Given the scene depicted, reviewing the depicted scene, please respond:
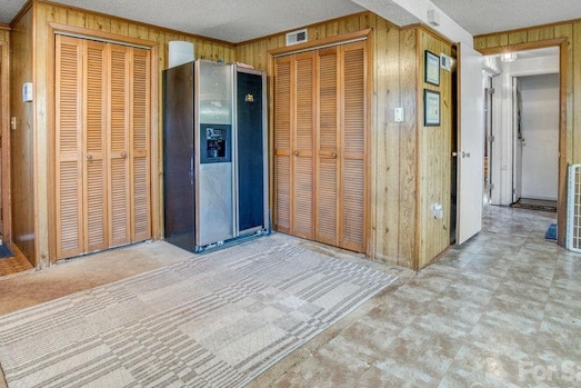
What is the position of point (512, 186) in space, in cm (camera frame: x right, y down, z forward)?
(367, -13, 646)

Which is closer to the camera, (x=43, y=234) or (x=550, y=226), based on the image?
(x=43, y=234)

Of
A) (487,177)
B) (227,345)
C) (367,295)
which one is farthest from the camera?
(487,177)

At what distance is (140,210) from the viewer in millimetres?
4056

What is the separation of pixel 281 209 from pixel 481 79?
2.71 m

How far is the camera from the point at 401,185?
11.2 feet

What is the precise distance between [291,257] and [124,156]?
1978 millimetres

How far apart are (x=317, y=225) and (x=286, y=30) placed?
2.11 m

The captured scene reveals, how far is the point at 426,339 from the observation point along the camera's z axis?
223 centimetres

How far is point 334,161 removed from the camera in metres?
3.94

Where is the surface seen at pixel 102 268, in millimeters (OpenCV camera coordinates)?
(-1667, 660, 3352)

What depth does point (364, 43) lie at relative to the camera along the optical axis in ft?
11.7

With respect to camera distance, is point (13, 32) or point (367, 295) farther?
point (13, 32)

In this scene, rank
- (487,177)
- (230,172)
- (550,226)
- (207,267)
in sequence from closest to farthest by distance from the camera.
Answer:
(207,267), (230,172), (550,226), (487,177)

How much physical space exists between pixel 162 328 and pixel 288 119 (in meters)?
2.70

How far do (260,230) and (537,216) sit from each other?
3997 mm

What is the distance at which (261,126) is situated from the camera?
169 inches

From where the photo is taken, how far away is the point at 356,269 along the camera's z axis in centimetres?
338

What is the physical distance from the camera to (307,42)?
3952mm

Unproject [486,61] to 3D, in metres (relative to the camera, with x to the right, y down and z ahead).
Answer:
(2.87, -1.94, 5.69)

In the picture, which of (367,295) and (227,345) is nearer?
(227,345)

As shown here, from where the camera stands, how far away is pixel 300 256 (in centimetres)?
373

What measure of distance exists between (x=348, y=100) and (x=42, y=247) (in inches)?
123
